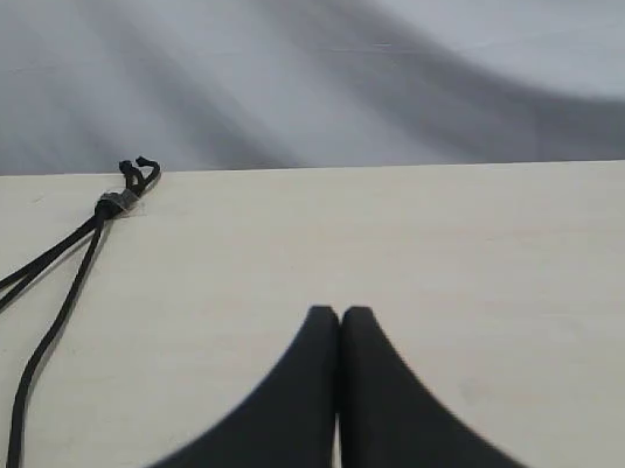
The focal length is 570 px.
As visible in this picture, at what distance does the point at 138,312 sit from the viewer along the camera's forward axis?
49.2cm

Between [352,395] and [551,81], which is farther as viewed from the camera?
[551,81]

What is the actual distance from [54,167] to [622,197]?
0.921 m

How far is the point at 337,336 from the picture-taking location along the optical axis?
10.4cm

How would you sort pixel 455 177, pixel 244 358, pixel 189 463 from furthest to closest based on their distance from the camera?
pixel 455 177 → pixel 244 358 → pixel 189 463

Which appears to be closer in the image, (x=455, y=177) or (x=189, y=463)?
(x=189, y=463)

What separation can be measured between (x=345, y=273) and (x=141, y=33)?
609 mm

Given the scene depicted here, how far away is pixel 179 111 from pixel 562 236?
0.674m

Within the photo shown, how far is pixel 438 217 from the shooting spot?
1.954ft

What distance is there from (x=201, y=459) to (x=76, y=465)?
0.342 metres

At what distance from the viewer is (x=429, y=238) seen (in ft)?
1.835

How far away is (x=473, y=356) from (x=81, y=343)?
11.73 inches

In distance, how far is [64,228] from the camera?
64.0cm

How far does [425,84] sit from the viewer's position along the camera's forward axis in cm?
92.9

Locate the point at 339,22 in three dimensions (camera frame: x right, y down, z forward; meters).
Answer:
(0.042, -0.328, 0.881)

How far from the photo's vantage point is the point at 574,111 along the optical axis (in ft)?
3.042

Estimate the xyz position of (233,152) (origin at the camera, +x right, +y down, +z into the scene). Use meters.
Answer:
(-0.141, -0.145, 1.019)

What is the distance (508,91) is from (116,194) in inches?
24.81

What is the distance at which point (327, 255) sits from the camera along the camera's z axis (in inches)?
21.48

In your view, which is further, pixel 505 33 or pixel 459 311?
pixel 505 33

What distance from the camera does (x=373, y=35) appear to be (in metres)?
0.888

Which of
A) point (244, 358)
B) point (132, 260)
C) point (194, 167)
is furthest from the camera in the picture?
point (194, 167)

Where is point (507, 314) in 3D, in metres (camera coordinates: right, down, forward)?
(0.151, 0.062, 0.450)
